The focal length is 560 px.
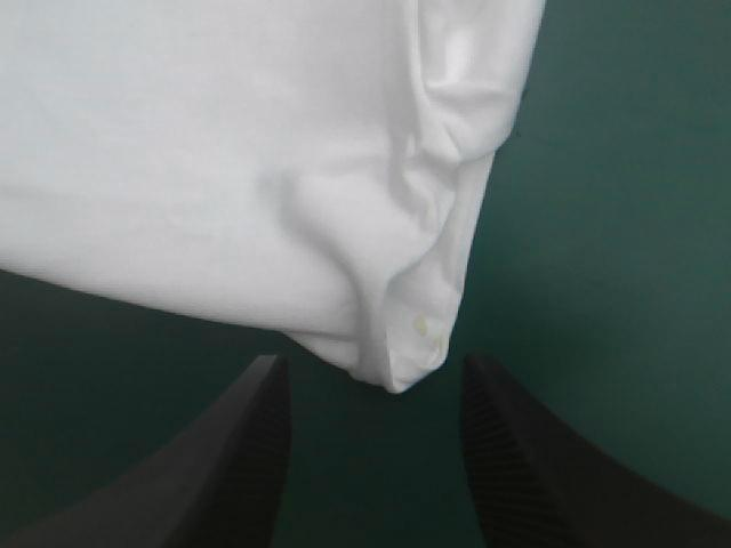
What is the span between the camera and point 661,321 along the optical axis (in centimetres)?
16.5

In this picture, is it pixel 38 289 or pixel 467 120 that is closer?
pixel 467 120

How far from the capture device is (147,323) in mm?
190

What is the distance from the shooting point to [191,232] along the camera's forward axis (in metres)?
0.181

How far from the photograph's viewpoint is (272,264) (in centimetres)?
17.7

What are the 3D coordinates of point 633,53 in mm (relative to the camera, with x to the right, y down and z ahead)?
(78, -57, 166)

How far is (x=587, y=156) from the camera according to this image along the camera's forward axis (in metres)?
0.168

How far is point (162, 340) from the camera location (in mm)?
189

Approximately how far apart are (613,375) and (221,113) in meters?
0.145

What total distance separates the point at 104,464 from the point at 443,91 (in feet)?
0.541

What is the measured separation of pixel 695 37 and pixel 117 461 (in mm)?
225

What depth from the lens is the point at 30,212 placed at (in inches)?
7.27

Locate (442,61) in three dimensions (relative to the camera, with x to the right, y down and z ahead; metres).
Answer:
(0.022, -0.053, 0.162)

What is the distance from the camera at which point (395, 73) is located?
172 millimetres

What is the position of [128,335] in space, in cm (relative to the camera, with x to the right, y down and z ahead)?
(-7.9, 3.0, 19.1)

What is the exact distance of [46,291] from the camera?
19.6 cm

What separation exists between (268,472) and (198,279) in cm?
9.1

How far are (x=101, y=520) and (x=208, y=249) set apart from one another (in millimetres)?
122

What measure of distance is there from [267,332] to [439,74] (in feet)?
0.315
